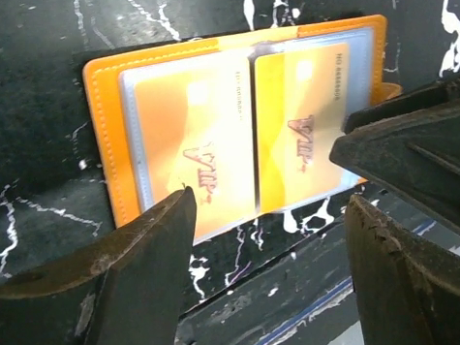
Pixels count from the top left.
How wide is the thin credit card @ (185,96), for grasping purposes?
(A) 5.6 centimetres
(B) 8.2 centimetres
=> A
